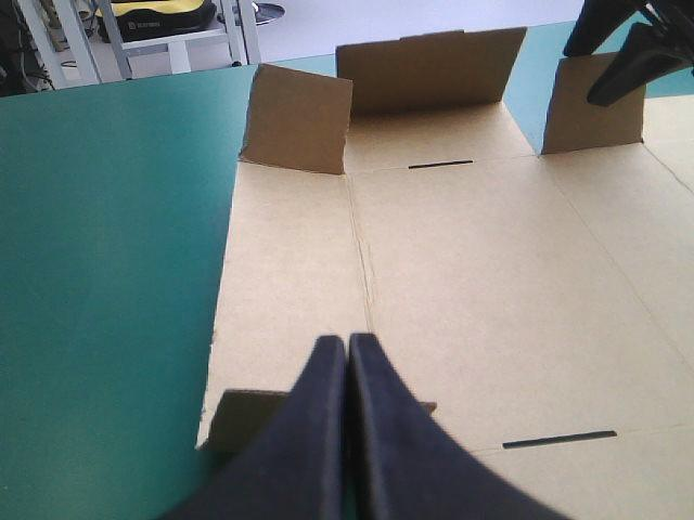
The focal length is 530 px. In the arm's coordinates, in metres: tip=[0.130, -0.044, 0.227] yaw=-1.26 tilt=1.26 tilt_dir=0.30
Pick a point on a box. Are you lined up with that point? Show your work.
Box: at (522, 281)
Spot straight below the gripper: below the picture
Offset right in the picture: about 0.125 m
Offset up in the picture: about 0.193 m
Picture right, in the arm's axes = (cos(yaw), sin(yaw)) = (cos(-1.26), sin(-1.26)) = (0.306, -0.952)
Picture up, in the arm's axes = (-sin(yaw), cos(yaw)) = (0.952, 0.306)
Move = offset right * picture right + offset up * picture up = 0.125 * (0.306, -0.952) + 0.193 * (0.952, 0.306) = (0.222, -0.060) m
Goal = tip + move = (0.130, -0.044) + (0.222, -0.060) = (0.352, -0.104) m
Length of the move = sqrt(0.222^2 + (-0.060)^2) = 0.230 m
Lined up (within 0.02 m)? 0.230 >= 0.02, so no
